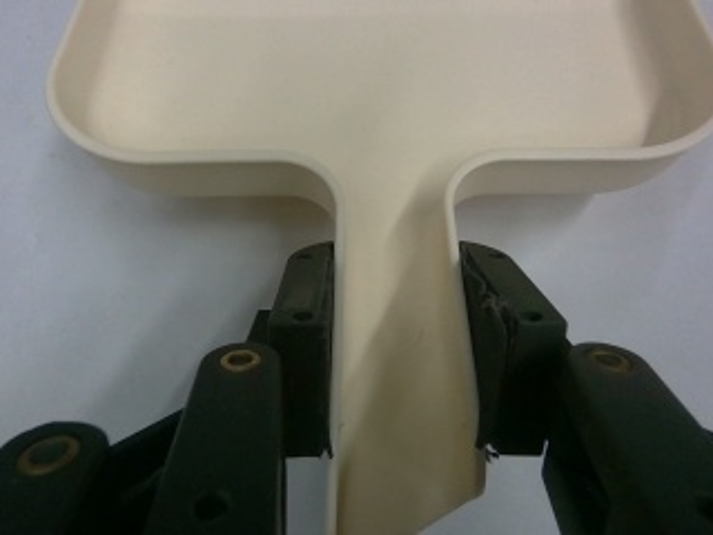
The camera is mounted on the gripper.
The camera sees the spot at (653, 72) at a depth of 0.129 m.
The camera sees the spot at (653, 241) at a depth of 0.150 m.
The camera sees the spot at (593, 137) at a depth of 0.124 m.
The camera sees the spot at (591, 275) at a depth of 0.147 m.
